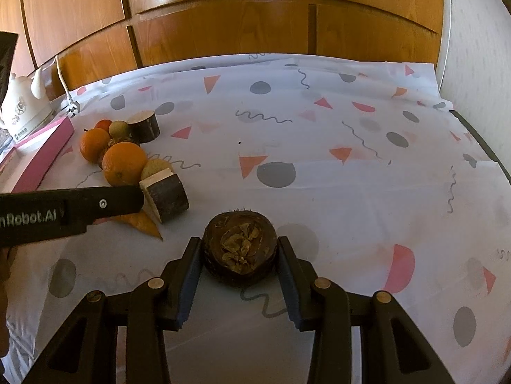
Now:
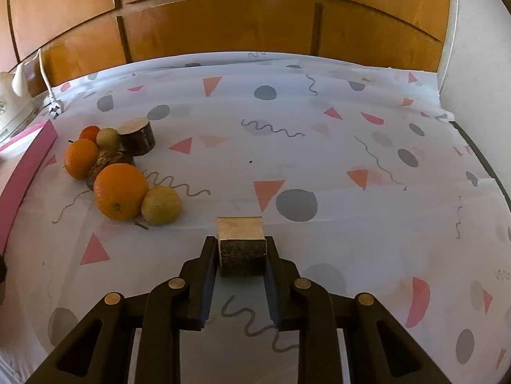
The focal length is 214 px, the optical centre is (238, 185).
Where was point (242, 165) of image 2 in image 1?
[231, 145]
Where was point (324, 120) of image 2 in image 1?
[313, 108]
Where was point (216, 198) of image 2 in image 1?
[205, 170]
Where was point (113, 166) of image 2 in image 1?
[119, 144]
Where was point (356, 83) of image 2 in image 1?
[347, 75]
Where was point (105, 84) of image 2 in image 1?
[118, 88]
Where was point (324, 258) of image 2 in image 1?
[297, 218]
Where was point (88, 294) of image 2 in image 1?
[87, 248]
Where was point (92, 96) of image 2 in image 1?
[106, 98]
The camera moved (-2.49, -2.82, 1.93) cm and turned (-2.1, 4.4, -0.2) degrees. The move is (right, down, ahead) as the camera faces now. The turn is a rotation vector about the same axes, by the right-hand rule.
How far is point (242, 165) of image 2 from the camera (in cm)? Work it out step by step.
In image 1: (231, 145)
Lens distortion: small
Corrected for the turn = (231, 145) rotated by (2.1, -4.4, 0.2) degrees = (215, 137)
Disparity in y = 137 − 165 = -28 px
Pixels from centre = 137 − 185 = -48 px
Depth = (focal length × move down − pixels from centre × move ahead) ÷ disparity = (214 × (-2.82) − (-48) × 1.93) ÷ (-28) = (-603.48 − (-92.64)) ÷ (-28) = -510.84 ÷ (-28) = 18.2 cm
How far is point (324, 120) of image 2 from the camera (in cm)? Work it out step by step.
In image 1: (313, 108)
Lens distortion: too large to triangulate
Depth by eye ≈ 22.7 cm
